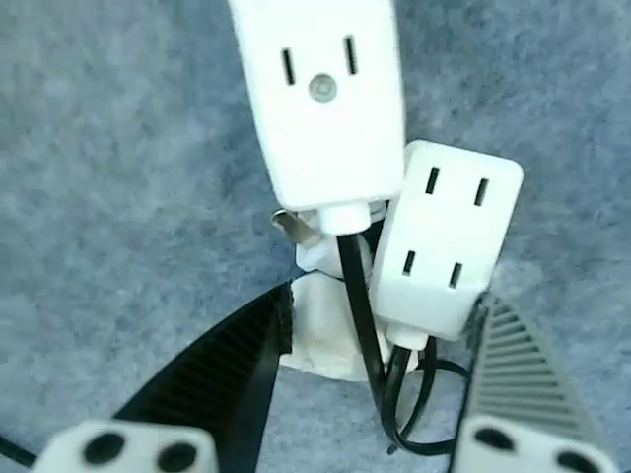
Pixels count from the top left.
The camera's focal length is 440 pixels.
The depth of the white plug at pixel column 319, row 334 is 0.130 m.
The camera is separated from the big outlet block at pixel column 319, row 98 by 0.086 m.
In this image, the depth of the small outlet block at pixel column 444, row 236 is roughly 0.117 m.
The distance between the lens and point column 314, row 349 is 0.131 m.
Point column 622, row 310 appears at a camera distance of 0.167 m.
